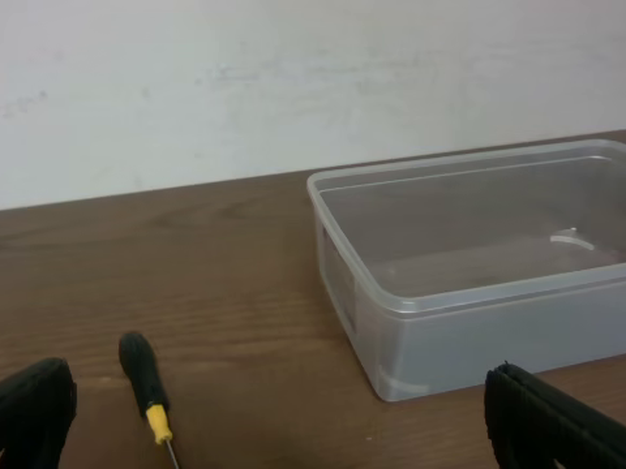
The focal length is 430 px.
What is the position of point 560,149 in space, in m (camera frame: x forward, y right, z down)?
(0.421, 0.235, -0.082)

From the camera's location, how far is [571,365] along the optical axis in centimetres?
32.4

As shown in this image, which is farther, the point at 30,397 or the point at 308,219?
the point at 308,219

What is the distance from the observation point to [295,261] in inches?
17.20

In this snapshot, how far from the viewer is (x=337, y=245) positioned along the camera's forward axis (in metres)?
0.284

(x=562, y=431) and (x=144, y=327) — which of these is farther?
(x=144, y=327)

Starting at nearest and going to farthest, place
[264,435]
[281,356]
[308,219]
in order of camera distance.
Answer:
[264,435] → [281,356] → [308,219]

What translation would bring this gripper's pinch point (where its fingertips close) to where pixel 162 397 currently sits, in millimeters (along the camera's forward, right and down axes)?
(189, -96, 79)

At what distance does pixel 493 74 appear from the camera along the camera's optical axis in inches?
24.43

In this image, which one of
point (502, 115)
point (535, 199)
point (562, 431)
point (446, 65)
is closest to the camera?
point (562, 431)

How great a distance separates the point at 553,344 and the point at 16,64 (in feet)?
1.929

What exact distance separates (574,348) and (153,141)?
49.3cm

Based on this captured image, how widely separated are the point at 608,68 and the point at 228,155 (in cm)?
57.9

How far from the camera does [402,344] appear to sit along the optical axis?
0.851 ft

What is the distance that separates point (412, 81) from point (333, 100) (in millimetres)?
115

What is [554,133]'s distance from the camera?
692 millimetres

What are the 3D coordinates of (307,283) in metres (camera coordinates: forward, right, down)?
(0.405, -0.007, 0.047)

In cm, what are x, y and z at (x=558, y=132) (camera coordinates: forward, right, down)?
(69.2, 38.4, -16.1)

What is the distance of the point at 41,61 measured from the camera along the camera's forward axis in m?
0.457

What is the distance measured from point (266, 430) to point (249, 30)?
1.454 feet

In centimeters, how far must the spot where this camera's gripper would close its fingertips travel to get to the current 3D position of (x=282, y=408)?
21.2

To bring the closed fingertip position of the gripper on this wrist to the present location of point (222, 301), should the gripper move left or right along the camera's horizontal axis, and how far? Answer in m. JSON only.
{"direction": "left", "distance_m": 0.075}

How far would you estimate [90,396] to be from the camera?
0.291 m

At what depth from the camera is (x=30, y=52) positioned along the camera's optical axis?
45.1 centimetres

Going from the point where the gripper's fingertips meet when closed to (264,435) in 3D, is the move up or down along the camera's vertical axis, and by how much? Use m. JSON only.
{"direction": "down", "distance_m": 0.096}

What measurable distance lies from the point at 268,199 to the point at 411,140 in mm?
238

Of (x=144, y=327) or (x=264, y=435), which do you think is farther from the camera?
(x=144, y=327)
